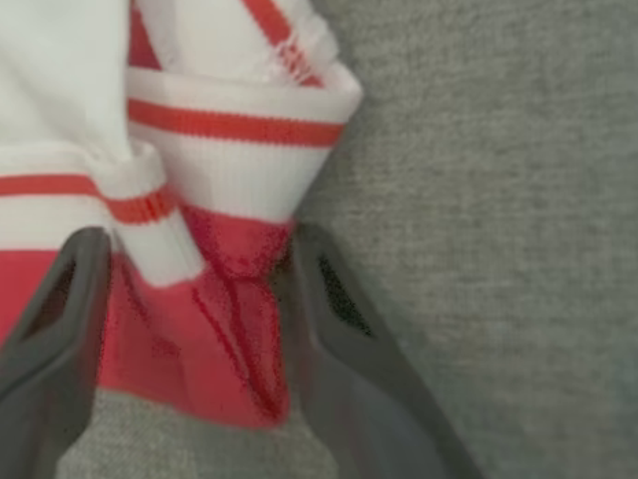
In this photo, of the point at [6, 54] and the point at [612, 26], the one closer to the camera is the point at [612, 26].
The point at [238, 67] is at a depth of 11 cm.
The camera is separated from the point at [456, 214] by 10 cm.
The z-distance from the camera to the point at [294, 246] is 10 cm.
In this image, the depth of the point at [279, 290] is roughly 11 cm.
